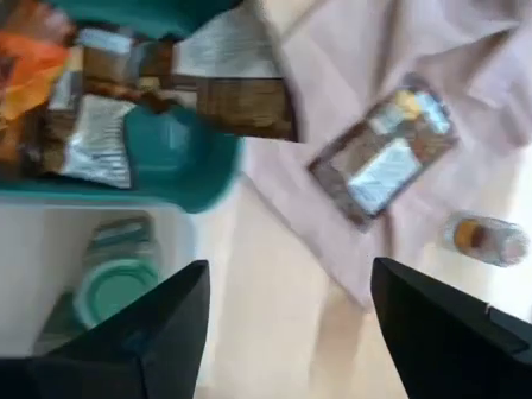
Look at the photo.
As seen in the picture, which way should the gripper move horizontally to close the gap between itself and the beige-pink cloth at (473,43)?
Right.
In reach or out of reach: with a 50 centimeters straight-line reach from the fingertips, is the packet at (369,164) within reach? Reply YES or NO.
YES.
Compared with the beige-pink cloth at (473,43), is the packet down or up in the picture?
Down.
